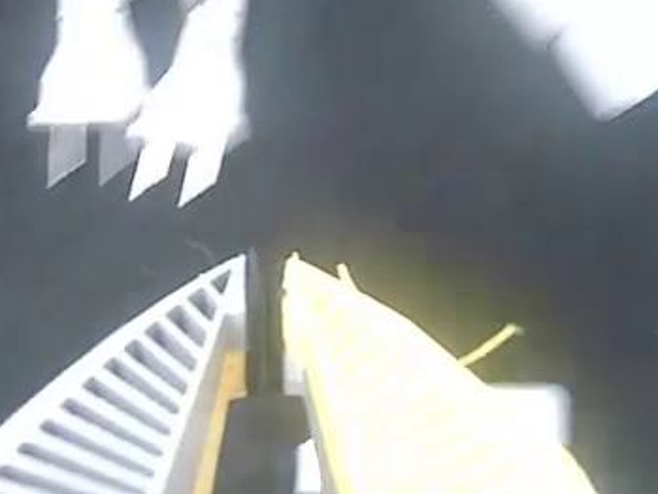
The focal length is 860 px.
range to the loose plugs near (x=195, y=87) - 0.23 meters
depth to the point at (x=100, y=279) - 0.22 meters
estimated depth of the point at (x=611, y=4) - 0.23 meters
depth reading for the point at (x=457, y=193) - 0.23 meters
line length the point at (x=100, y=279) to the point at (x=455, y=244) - 0.09 meters
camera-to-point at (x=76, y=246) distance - 0.22 meters
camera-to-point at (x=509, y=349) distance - 0.22 meters
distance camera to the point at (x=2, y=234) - 0.21 meters
